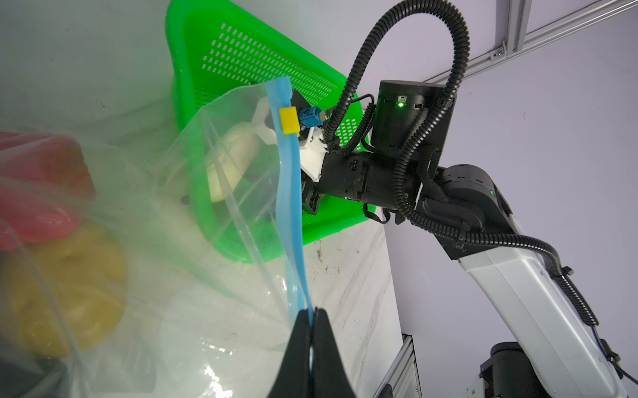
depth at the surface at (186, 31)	0.214 m
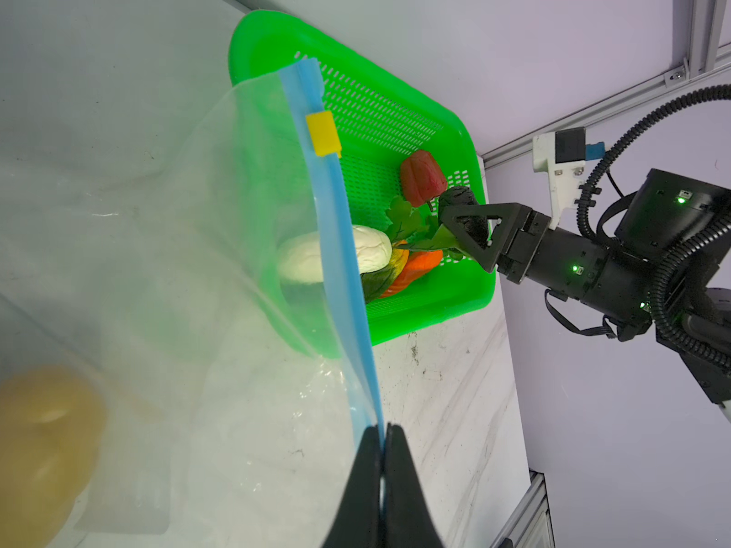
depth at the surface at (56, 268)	0.217 m
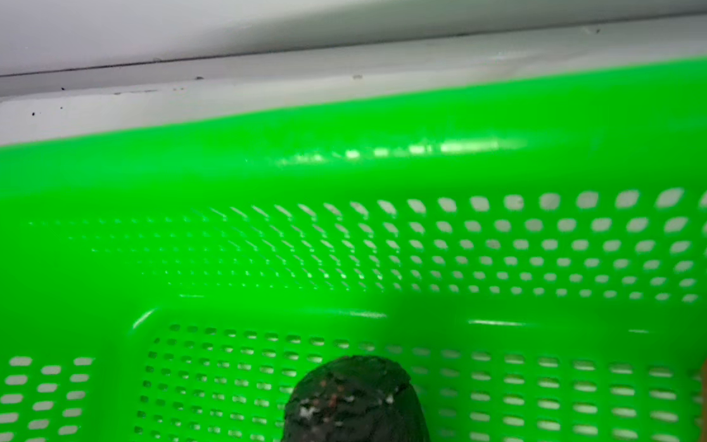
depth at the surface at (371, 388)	0.122 m
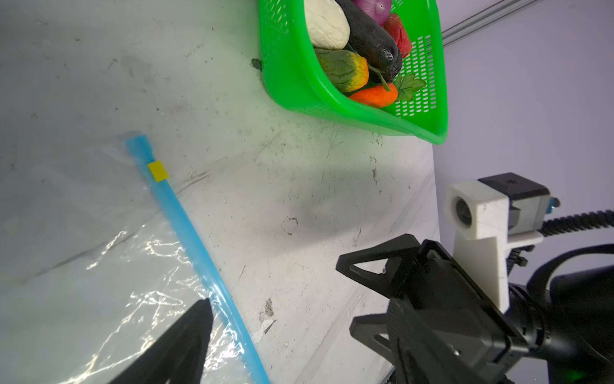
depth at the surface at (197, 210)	0.187 m
